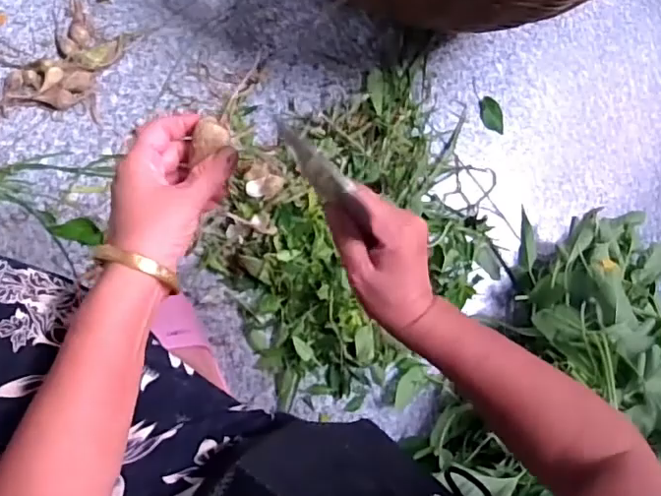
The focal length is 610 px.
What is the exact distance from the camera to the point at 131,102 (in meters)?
0.710

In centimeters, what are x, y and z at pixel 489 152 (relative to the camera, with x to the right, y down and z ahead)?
(22.5, -12.4, 80.5)

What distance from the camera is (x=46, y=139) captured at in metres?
0.682

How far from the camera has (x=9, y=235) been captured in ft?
2.160

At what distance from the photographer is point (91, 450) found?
298 mm

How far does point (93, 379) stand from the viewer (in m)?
0.308

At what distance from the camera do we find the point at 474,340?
0.424 meters

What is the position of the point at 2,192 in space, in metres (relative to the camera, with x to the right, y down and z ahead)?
(-0.399, -0.069, 0.658)

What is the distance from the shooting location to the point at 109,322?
0.322m

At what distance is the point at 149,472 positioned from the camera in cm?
34.6

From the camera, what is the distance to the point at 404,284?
424 mm

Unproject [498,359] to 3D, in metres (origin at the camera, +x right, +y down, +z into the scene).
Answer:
(0.124, 0.077, 0.415)
